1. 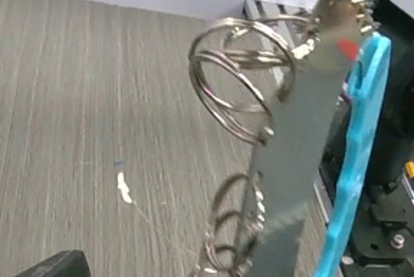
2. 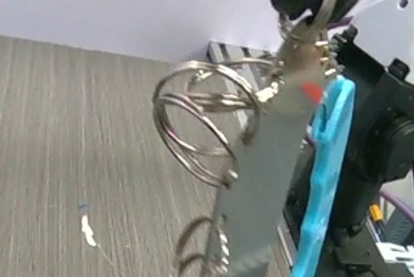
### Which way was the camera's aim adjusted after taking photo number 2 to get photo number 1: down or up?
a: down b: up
a: down

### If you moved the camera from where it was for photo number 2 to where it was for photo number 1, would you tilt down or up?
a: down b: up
a: down

